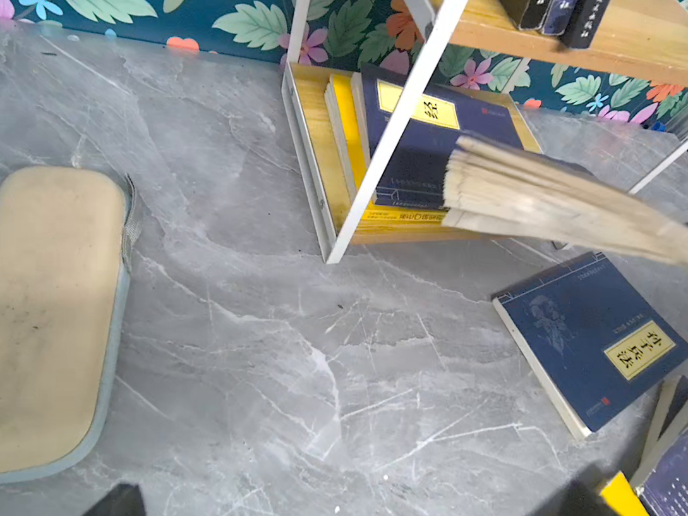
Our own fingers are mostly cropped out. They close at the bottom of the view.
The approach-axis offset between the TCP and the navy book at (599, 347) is 26.3 cm.
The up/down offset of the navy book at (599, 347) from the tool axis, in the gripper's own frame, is 15.7 cm down.
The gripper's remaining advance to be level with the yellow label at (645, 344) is 27.9 cm.
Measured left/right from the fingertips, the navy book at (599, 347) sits 23.9 cm to the right.
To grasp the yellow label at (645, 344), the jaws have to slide right.
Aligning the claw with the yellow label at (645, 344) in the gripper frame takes 29.6 cm to the right and 16.6 cm down.
